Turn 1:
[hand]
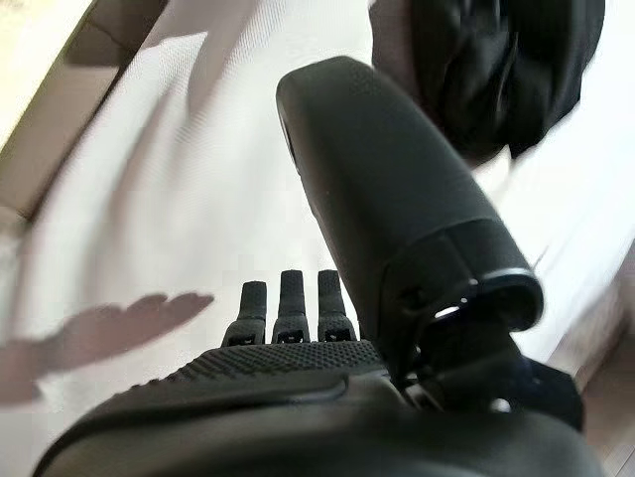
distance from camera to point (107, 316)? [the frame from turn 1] 12.5 in
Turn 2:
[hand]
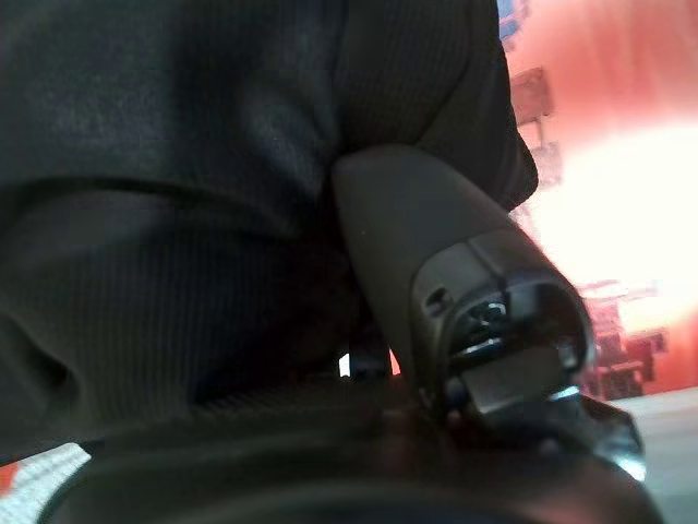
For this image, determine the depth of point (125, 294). 2.7 in
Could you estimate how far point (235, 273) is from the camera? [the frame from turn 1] 13.6 in
